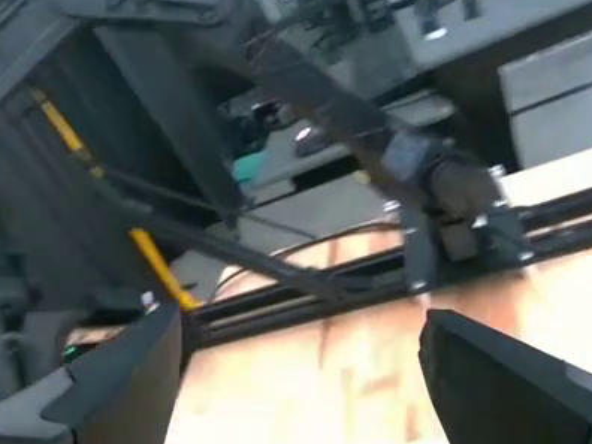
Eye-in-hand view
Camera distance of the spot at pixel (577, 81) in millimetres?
2536 millimeters.
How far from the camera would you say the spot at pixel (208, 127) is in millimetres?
3219 millimeters.
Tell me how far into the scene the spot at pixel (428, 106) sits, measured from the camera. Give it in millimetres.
797 millimeters.
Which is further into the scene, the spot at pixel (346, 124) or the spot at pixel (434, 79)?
The spot at pixel (434, 79).
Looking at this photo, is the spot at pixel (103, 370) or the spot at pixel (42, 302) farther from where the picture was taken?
The spot at pixel (42, 302).
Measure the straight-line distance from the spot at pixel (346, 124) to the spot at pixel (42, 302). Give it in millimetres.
276 millimeters.
